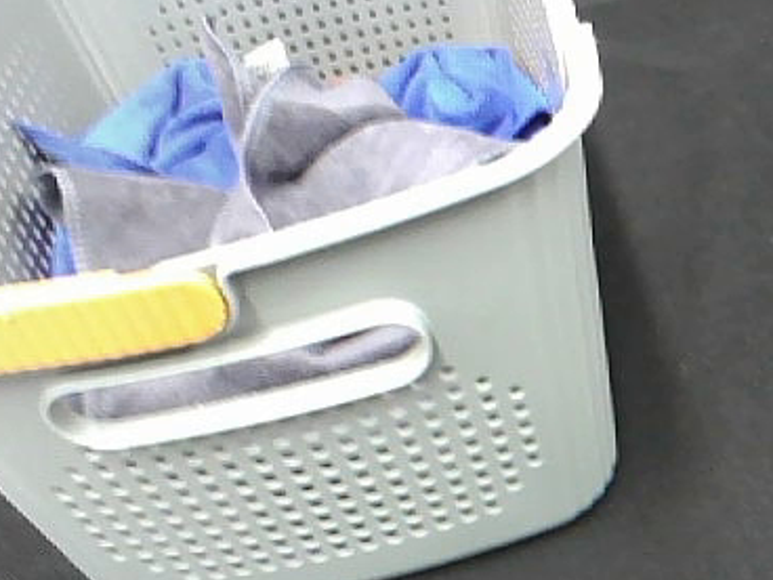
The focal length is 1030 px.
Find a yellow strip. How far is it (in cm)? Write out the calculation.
Location: (49, 326)
Endpoints: (42, 281), (53, 368)
Size in pixels = √((53 − 42)² + (368 − 281)²) = 88 px
Real size ≈ 2.5 cm
Depth = focal length × real size ÷ size in pixels = 1030 × 2.5 ÷ 88 = 29.3 cm
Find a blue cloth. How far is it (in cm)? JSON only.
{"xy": [469, 83], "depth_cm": 50.8}
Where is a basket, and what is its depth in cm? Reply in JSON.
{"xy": [377, 490], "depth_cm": 38.1}
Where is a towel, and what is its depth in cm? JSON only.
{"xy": [322, 137], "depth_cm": 45.8}
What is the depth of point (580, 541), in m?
0.434
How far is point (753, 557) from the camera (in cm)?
41.6
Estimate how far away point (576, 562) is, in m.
0.427
